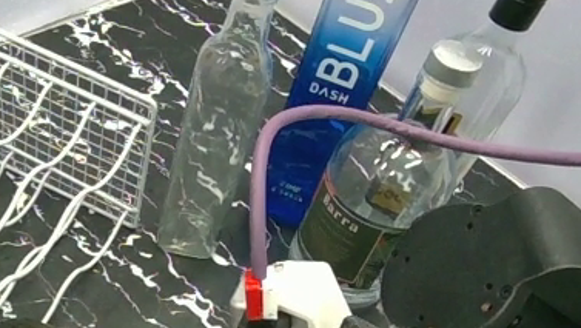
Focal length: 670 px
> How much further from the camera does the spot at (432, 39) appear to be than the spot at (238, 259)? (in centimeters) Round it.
Roughly 25 cm farther from the camera.
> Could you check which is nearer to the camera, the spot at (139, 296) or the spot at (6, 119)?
The spot at (139, 296), by the look of it.
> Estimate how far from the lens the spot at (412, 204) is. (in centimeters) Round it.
About 52 cm from the camera.
